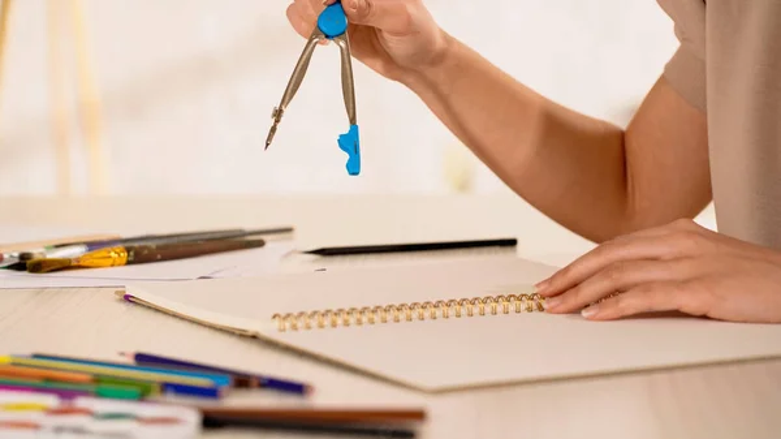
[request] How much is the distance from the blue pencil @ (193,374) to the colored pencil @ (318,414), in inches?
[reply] 3.7
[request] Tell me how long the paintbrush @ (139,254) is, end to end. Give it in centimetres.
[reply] 19.4
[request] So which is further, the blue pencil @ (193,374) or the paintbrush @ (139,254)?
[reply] paintbrush
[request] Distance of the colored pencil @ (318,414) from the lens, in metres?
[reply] 0.820
